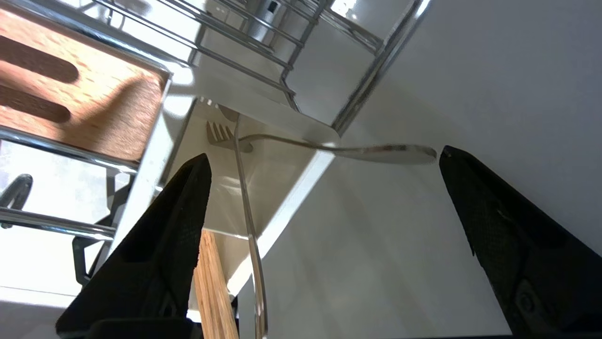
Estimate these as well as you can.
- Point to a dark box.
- No dark box in view, so I can't say.
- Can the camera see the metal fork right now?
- yes
